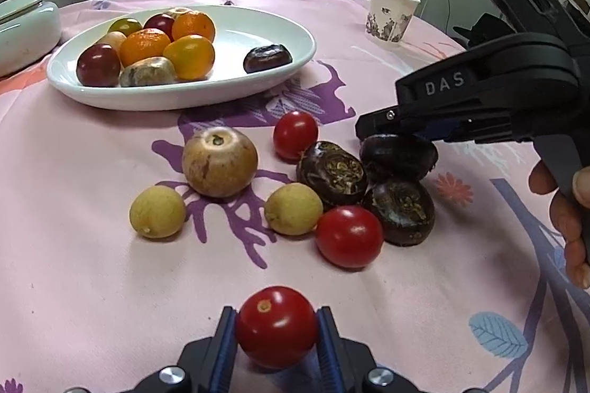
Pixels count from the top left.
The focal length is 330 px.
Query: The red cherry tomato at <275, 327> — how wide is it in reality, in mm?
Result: ~28 millimeters
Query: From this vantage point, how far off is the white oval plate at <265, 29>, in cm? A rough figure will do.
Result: ~32 centimeters
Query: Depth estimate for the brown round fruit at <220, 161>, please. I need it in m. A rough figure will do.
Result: ~0.16 meters
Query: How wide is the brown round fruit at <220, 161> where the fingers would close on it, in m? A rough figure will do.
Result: ~0.04 meters
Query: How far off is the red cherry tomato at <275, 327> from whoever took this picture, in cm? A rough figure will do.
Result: ~10 centimeters
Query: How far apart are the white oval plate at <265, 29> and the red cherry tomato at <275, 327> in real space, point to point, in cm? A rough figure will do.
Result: ~34 centimeters
